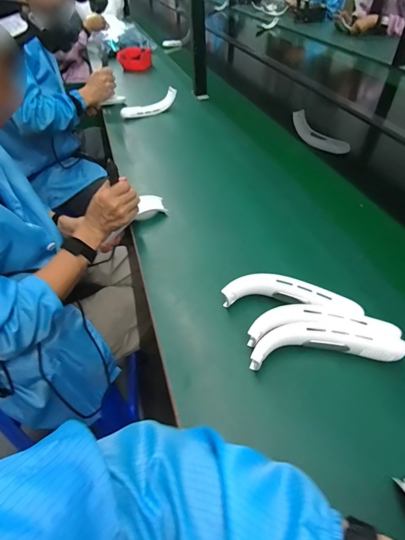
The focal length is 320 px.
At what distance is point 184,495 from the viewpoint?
23.5 centimetres

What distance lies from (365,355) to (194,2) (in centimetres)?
116.2

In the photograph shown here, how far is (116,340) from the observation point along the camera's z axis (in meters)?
0.77

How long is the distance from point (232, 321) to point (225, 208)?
1.179ft

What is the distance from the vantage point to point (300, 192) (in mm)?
908

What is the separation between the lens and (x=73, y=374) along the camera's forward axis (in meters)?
0.68

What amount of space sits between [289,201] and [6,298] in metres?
0.70

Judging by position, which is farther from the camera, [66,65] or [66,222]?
[66,65]

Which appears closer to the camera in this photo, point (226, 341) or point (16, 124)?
point (226, 341)

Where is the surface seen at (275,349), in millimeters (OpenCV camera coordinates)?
(99, 108, 429)

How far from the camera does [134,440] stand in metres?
0.27

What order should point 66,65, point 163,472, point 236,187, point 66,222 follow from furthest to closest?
point 66,65 → point 236,187 → point 66,222 → point 163,472

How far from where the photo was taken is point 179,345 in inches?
18.32

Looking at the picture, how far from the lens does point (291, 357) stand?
1.461 feet

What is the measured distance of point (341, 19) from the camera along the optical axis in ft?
6.34

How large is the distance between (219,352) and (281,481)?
21.0 cm

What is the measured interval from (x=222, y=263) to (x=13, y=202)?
0.44m

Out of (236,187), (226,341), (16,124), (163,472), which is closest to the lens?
(163,472)

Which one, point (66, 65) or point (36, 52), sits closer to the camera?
point (36, 52)

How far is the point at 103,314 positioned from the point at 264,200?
1.650 ft

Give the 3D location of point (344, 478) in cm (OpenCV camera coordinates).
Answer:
(16.0, 23.5, 35.5)

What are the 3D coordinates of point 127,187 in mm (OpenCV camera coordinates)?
(-139, -154, 585)

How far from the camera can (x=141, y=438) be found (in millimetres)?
270
